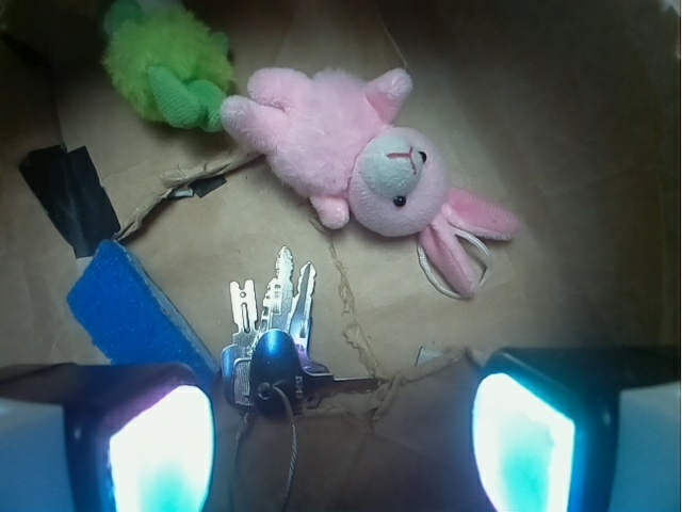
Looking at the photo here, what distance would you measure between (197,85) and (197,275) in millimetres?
74

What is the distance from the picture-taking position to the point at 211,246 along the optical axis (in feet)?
0.485

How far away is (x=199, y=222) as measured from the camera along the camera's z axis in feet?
0.487

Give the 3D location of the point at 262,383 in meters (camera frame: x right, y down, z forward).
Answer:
(-0.024, 0.047, 0.133)

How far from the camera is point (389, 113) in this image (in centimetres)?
11.5

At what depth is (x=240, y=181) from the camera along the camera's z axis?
14.7 centimetres

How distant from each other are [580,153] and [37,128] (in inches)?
8.68

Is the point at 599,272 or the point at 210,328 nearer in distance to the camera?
the point at 599,272

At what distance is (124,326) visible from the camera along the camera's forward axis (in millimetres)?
129

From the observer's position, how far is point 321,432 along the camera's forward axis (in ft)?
0.452

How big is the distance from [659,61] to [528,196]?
0.061 m

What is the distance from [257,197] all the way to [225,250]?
2.6cm

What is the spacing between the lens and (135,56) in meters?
0.115

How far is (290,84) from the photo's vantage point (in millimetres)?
114

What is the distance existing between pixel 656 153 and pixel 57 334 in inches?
8.38

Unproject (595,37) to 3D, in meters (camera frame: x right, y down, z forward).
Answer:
(0.079, -0.065, 0.093)

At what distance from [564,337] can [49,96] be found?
24.9cm

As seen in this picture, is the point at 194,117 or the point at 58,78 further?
the point at 58,78

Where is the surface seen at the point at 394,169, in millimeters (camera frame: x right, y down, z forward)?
(21, -27, 103)

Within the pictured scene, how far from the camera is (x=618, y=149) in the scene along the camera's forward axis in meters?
0.102
